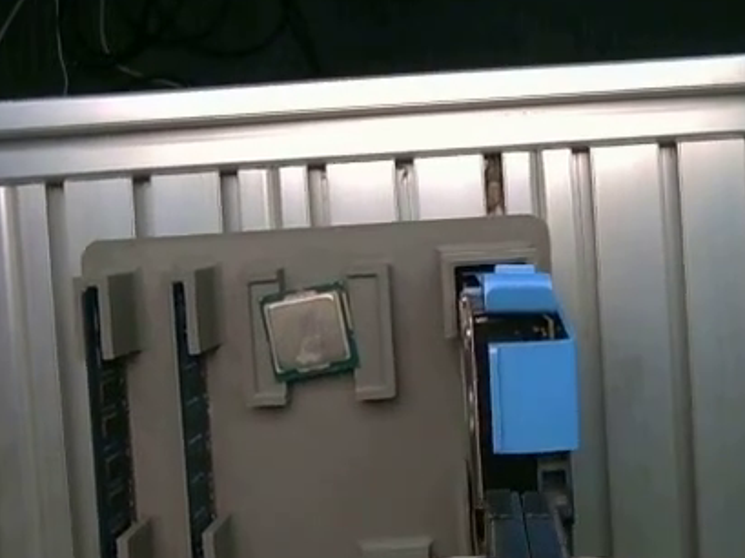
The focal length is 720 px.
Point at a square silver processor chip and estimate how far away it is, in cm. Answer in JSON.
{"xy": [306, 321], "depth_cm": 30.7}
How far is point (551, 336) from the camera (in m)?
0.17
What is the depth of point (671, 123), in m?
0.33
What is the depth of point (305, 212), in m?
0.32
